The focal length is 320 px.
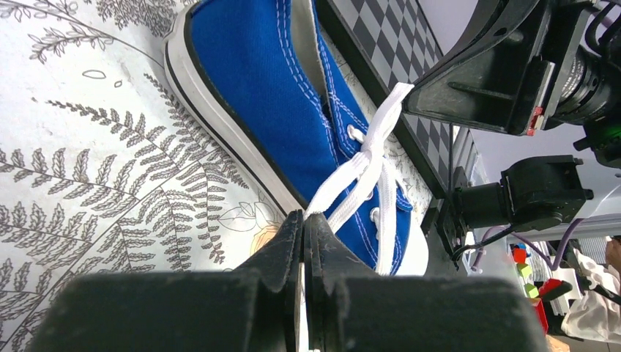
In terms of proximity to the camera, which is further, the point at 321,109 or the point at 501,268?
the point at 501,268

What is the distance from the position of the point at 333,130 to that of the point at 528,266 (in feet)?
2.79

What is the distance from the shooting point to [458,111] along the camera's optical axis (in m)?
0.22

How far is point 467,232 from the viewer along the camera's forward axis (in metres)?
0.47

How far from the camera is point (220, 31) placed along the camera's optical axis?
0.14 meters

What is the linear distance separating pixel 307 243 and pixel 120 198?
0.08 metres

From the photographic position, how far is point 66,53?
12.7 centimetres

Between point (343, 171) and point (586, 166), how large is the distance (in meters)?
0.39

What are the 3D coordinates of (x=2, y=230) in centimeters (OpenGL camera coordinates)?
(-10.1, -1.7, -10.2)

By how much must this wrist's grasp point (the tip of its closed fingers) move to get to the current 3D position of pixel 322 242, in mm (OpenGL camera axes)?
(6, -2, 47)

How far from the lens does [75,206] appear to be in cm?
11.8

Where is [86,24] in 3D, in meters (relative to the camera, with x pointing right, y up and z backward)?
(-0.099, 0.068, -0.136)

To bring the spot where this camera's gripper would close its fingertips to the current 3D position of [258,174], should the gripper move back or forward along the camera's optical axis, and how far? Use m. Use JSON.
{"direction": "forward", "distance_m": 0.030}

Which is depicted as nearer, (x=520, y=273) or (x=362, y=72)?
(x=362, y=72)

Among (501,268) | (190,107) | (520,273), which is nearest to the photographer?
(190,107)

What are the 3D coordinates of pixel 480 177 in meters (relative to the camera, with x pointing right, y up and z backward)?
(0.364, 0.005, -0.676)

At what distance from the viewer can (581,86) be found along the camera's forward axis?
0.757 ft

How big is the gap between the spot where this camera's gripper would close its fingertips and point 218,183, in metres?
0.06

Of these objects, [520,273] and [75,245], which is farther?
[520,273]

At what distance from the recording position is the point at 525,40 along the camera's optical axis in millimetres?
207

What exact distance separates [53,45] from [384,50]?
0.31m

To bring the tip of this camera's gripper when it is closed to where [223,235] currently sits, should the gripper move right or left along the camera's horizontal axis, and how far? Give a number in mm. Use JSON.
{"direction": "left", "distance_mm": 44}

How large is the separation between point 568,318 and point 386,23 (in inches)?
59.43

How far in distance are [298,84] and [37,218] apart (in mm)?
116

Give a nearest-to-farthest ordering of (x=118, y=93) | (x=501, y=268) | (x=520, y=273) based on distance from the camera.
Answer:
(x=118, y=93)
(x=501, y=268)
(x=520, y=273)

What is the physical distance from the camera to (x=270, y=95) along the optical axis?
0.15 metres

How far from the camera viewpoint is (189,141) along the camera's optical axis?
162 mm
